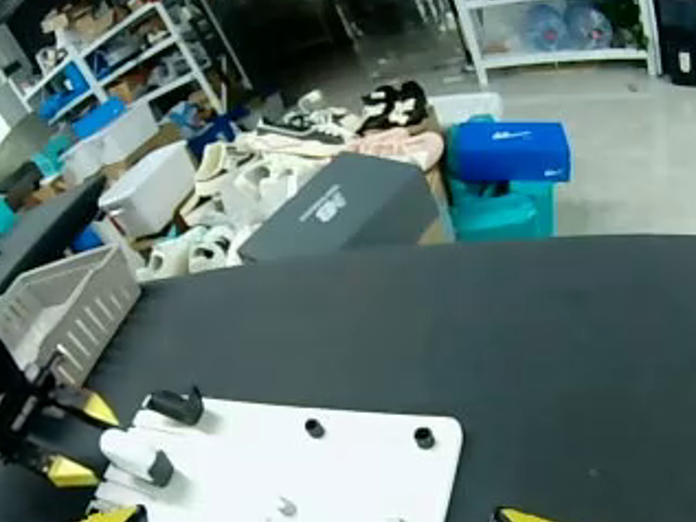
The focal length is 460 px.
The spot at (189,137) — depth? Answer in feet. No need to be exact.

Estimated at 11 feet.

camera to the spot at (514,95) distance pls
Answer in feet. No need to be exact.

It's about 8 feet away.

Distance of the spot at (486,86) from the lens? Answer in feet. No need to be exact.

About 9 feet from the camera.

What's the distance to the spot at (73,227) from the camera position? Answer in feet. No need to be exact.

It's 4 feet away.

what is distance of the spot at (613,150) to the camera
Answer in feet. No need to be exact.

It's 6 feet away.

